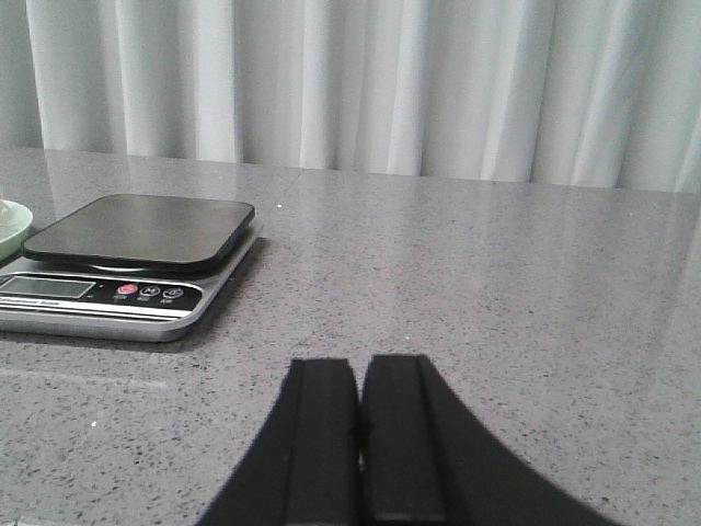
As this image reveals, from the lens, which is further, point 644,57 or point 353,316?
point 644,57

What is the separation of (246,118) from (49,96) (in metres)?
0.29

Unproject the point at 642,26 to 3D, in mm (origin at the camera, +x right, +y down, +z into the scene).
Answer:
(375, -283, 690)

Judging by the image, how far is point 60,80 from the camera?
79.1 cm

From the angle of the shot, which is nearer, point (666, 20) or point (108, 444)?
point (108, 444)

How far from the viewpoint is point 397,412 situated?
98 millimetres

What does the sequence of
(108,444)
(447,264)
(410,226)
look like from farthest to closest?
(410,226), (447,264), (108,444)

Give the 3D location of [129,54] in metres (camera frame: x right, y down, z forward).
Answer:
(-0.304, -0.274, 0.760)

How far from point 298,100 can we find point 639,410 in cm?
61.4

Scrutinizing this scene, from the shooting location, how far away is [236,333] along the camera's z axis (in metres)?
0.34

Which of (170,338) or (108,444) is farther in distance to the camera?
(170,338)

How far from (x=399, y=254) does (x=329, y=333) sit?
0.517ft

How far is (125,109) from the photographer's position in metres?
0.80

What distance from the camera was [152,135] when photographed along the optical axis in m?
0.81

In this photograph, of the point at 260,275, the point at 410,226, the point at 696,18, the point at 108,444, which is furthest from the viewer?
the point at 696,18

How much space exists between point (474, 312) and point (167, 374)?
0.21 m

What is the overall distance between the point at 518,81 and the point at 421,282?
0.42 m

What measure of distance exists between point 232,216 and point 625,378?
30.5 cm

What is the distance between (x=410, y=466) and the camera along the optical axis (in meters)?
0.09

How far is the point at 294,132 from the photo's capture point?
79.4cm

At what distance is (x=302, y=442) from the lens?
89mm

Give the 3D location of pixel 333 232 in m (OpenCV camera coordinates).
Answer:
(-0.013, -0.017, 0.530)

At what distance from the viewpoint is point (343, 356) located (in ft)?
1.06
